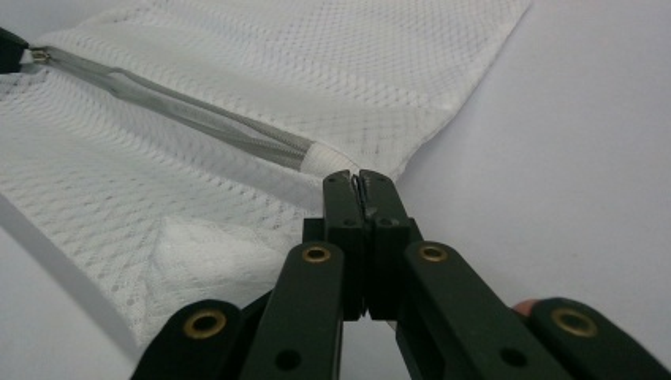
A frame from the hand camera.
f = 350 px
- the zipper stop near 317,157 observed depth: 14.9 cm.
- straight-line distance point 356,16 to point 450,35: 7.8 cm.
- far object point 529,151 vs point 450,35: Point 450,35.
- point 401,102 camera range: 20.8 cm.
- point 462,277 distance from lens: 6.4 cm.
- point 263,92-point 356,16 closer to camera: Point 263,92.
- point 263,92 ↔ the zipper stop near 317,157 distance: 8.4 cm.
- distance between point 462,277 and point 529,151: 15.3 cm.
